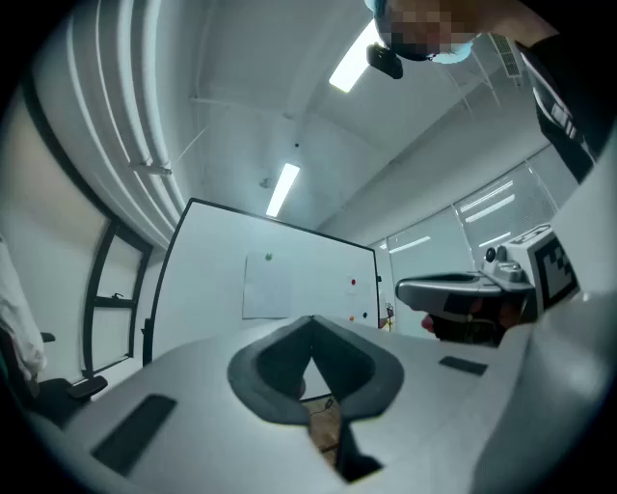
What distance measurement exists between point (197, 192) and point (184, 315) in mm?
2839

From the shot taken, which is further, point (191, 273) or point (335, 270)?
point (335, 270)

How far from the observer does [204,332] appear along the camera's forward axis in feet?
1.444

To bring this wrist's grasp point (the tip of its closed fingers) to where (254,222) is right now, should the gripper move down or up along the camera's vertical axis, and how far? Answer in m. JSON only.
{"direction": "up", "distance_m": 0.175}

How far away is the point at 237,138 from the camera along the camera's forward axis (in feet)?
5.644

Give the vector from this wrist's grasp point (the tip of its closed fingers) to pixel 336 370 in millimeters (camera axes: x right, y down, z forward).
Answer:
(9, 23, -37)

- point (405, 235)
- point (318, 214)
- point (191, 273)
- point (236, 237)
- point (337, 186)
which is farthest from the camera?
point (318, 214)

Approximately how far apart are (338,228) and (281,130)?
7.912 ft

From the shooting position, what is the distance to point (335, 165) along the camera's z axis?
2.209m

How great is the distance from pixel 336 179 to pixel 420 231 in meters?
1.633

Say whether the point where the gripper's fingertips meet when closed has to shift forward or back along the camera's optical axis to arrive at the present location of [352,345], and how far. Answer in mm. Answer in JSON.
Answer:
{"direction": "back", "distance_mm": 44}

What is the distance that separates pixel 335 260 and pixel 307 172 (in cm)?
207.2

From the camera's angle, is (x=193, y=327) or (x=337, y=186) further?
(x=337, y=186)

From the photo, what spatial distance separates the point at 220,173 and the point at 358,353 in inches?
123.32

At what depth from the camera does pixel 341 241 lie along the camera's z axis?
3.024 feet

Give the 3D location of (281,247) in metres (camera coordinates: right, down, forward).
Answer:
(-0.139, 0.005, 0.719)

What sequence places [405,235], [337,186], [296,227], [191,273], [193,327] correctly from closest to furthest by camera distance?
[193,327] → [191,273] → [296,227] → [405,235] → [337,186]

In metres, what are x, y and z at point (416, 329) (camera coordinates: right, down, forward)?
(1.388, 1.077, 1.487)

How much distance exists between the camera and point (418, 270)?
167.6cm

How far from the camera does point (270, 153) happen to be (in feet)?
6.559

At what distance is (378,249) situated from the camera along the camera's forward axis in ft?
7.740

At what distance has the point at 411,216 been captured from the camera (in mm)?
1927

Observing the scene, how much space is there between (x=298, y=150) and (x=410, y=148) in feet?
6.184

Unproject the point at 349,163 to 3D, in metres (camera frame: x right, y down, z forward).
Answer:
(0.650, -1.365, 2.158)

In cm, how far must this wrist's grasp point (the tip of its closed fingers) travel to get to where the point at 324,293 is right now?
65.8

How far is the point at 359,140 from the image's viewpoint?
1.777m

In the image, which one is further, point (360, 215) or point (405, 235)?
point (360, 215)
